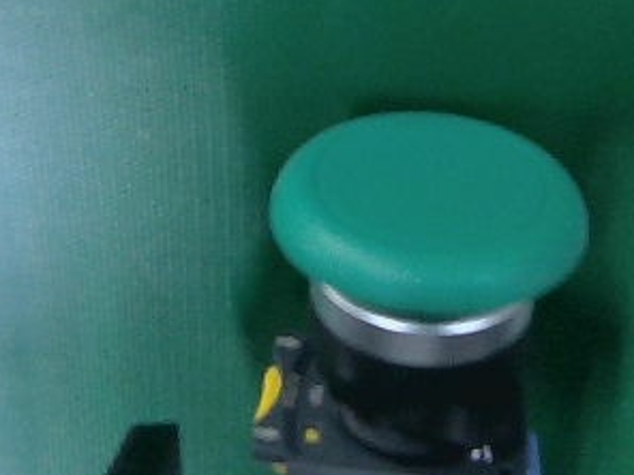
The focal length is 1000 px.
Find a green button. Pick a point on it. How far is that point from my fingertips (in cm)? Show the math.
Where the fingertips would meet: at (435, 454), depth ≈ 16.0 cm
Green button: at (431, 215), depth ≈ 12.7 cm
Ahead = object depth - fingertip depth = 12.7 - 16.0 = -3.3 cm
Right of the fingertips ≈ -0.3 cm
Down from the fingertips ≈ -4.2 cm
Total distance = sqrt(ahead^2 + right^2 + down^2) = sqrt((-3.3)^2 + (-0.3)^2 + (-4.2)^2) = 5.3 cm
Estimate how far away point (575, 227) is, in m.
0.129
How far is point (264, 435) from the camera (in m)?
0.140
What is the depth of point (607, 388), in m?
0.154
